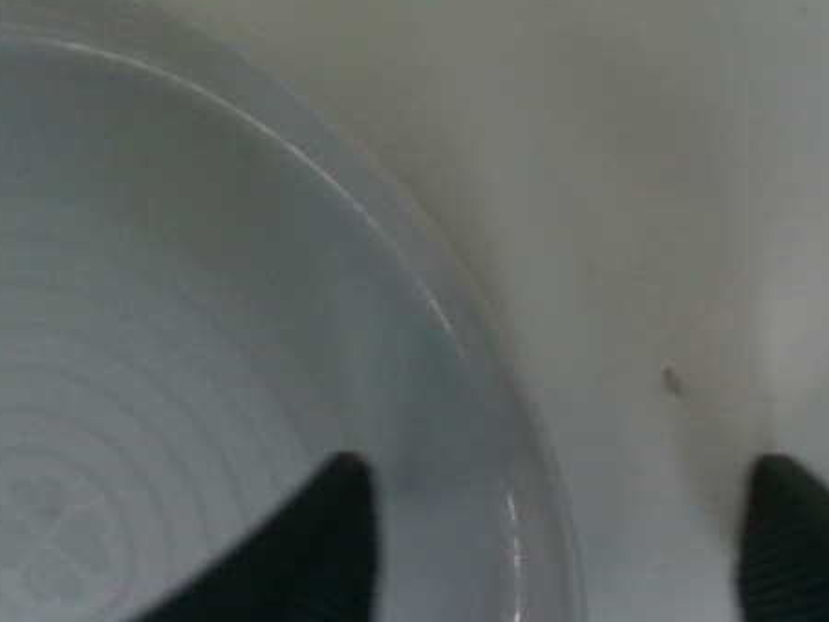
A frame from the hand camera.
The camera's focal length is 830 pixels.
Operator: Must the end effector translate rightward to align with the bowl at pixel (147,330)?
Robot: No.
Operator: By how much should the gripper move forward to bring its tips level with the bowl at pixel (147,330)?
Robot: 1.1 in.
